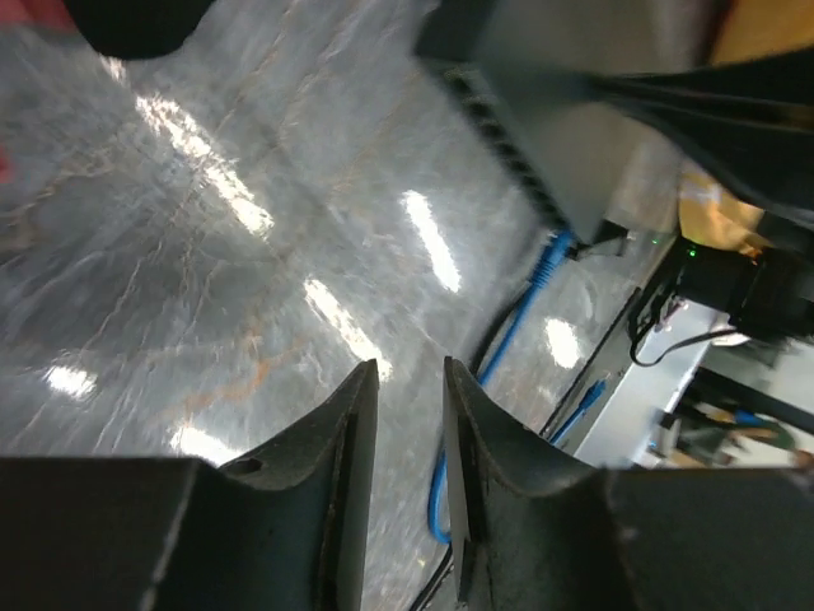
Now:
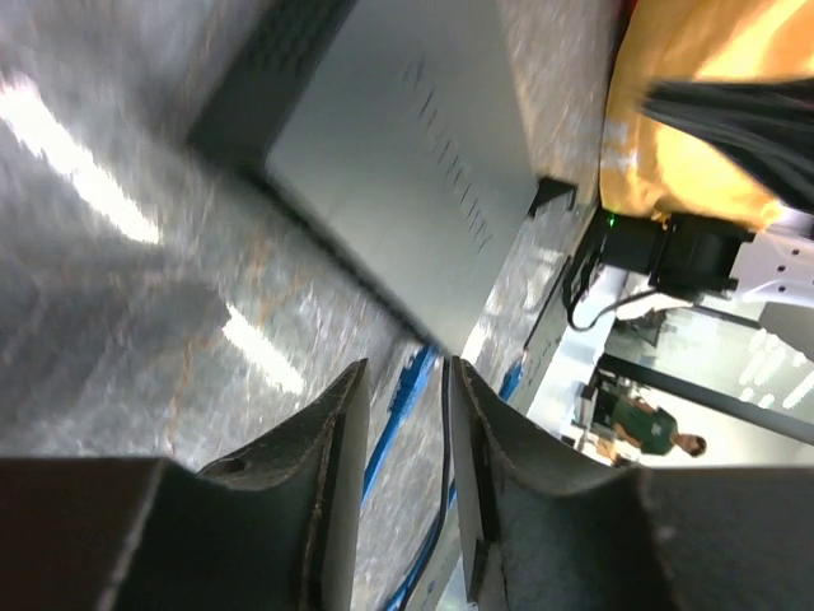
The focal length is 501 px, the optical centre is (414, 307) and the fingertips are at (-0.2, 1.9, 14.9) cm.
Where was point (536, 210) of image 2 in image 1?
[578, 253]
